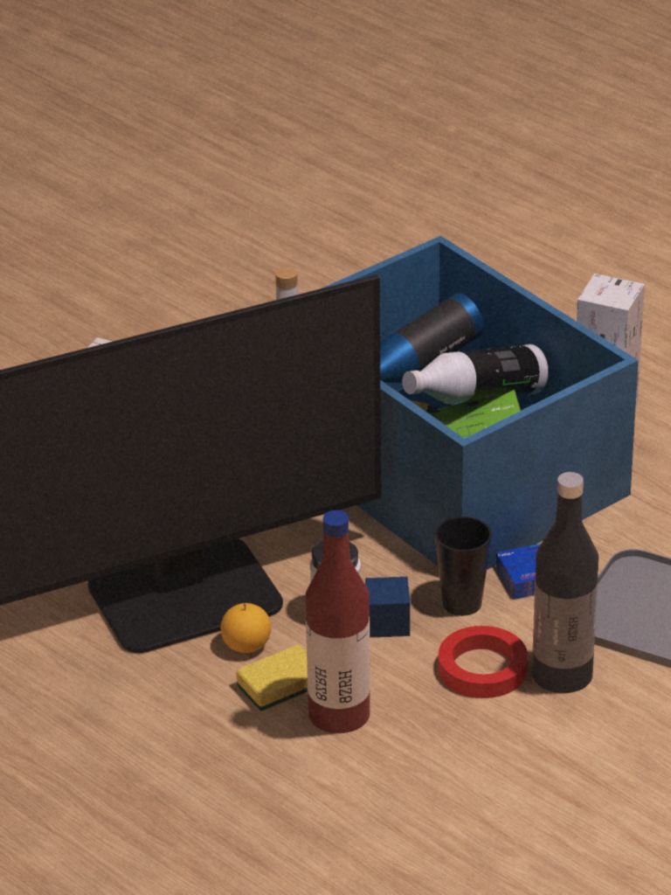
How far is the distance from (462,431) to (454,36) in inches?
51.70

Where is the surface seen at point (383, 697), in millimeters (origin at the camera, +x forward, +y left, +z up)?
(3528, -60, -308)

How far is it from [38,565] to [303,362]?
416 mm

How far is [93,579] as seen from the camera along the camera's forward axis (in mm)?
3608

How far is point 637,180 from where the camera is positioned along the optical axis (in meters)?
4.52

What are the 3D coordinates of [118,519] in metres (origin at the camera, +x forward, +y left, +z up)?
(3.571, 0.271, -0.090)

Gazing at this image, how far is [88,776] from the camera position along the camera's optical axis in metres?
3.42

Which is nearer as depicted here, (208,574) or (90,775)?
(90,775)

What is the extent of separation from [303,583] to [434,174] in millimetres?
1053

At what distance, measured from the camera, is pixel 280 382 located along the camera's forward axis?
11.677ft

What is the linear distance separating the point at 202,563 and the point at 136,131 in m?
1.16

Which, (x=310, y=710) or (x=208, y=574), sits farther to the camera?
(x=208, y=574)

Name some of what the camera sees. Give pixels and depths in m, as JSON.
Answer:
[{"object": "sponge", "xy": [274, 677], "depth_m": 3.521}]

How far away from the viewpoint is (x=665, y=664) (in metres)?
3.57

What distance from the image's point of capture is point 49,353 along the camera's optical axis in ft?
13.62

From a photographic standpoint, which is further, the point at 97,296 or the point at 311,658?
the point at 97,296

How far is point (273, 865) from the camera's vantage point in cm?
329.3

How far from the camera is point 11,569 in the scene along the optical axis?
3543mm
